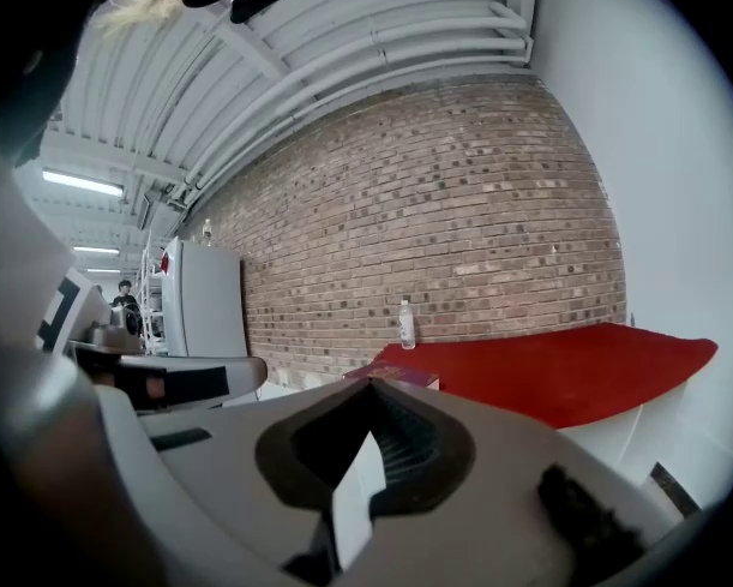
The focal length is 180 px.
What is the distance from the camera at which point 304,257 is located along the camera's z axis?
1.189m

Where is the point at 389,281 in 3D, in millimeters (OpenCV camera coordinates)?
(123, -65, 969)

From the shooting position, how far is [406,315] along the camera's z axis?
0.809 meters

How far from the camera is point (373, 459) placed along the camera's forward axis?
0.406 metres

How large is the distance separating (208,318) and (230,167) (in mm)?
1691

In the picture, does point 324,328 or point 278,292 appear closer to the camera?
point 324,328

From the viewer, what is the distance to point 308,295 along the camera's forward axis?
117.5 centimetres

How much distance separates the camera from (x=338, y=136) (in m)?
1.090

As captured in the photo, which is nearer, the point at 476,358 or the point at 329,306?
the point at 476,358

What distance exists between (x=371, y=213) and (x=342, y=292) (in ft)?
1.638

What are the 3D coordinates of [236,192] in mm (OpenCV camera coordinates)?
(-1407, -1080, 1570)

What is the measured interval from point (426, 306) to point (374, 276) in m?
0.323

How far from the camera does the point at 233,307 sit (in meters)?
1.308

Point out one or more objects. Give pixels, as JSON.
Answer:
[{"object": "desk", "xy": [560, 369]}]

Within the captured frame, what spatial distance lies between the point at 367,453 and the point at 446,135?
5.042 ft

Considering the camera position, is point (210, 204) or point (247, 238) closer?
point (247, 238)

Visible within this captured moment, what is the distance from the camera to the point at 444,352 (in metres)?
0.705

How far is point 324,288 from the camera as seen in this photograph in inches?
44.41
